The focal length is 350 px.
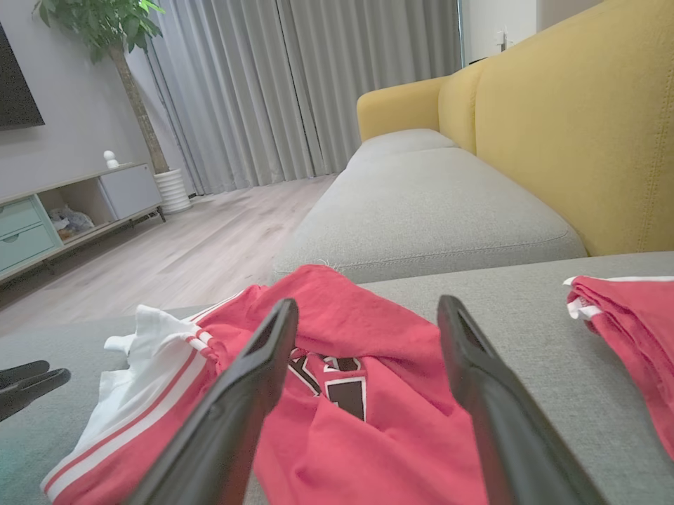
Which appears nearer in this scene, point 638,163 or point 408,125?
point 638,163

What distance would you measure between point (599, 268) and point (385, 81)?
337.0 centimetres

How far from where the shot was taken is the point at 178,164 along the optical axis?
3.809 metres

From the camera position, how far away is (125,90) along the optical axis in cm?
324.7

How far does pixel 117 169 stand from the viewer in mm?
2594

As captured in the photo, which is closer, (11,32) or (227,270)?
(227,270)

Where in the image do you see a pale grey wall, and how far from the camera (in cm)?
[67,127], 265.6 cm

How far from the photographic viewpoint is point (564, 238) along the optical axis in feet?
1.748

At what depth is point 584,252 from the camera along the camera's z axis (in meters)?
0.533

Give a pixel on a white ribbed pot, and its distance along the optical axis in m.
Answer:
(172, 191), 3.242 m

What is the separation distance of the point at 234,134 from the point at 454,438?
393.6 cm

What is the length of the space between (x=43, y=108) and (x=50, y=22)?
2.301 feet

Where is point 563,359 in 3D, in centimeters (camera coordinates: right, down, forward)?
(15.9, 7.5, 22.5)

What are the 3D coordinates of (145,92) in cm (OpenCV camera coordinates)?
(-181.9, -152.5, 351.9)

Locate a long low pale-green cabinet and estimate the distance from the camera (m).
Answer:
(4, 238), 1.830 m

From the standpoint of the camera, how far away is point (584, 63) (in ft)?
1.817

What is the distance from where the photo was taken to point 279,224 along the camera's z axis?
2201 mm

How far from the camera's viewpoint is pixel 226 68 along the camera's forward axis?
138.03 inches

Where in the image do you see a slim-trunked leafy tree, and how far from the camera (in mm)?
(132, 90), 3064 mm

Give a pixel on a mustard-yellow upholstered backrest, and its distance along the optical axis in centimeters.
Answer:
(651, 141), 42.2 centimeters

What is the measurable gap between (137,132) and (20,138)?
1.075m

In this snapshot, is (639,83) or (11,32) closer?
(639,83)
